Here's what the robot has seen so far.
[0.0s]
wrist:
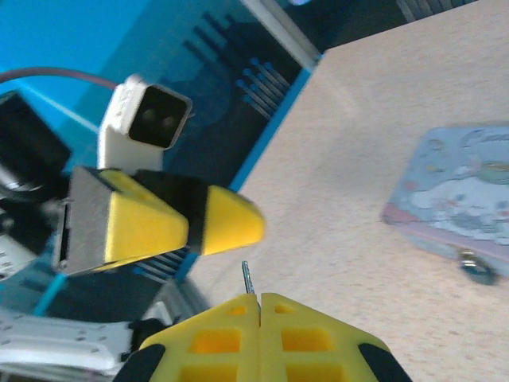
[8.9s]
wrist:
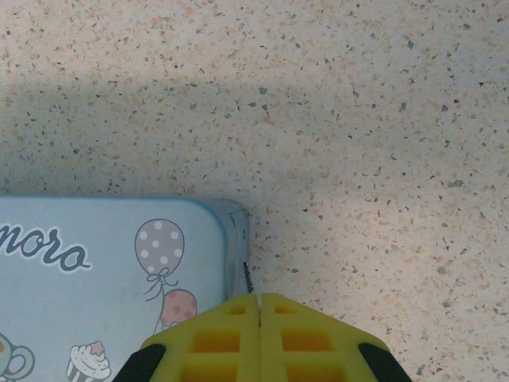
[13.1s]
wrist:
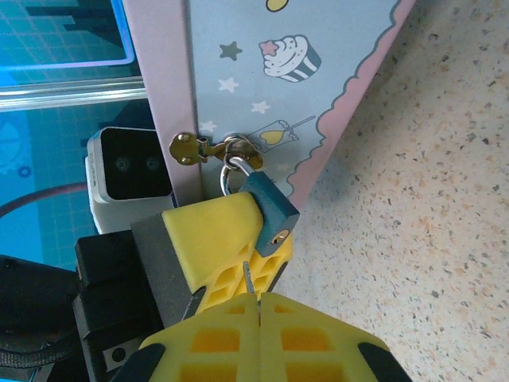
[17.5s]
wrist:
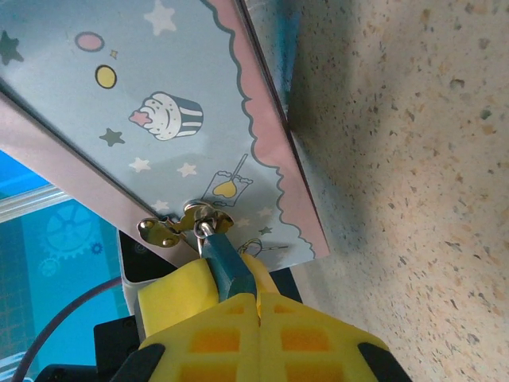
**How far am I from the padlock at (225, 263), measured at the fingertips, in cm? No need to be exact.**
~2 cm

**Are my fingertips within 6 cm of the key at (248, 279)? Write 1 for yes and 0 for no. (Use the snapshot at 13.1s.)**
1

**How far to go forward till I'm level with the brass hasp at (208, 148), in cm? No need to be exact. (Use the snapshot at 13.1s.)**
~6 cm

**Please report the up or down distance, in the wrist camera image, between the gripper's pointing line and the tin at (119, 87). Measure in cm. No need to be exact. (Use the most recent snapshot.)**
6 cm up

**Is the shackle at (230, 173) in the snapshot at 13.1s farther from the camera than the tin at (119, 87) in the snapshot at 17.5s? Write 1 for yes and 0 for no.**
1

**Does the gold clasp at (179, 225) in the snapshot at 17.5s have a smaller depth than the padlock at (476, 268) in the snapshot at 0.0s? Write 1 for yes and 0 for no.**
1

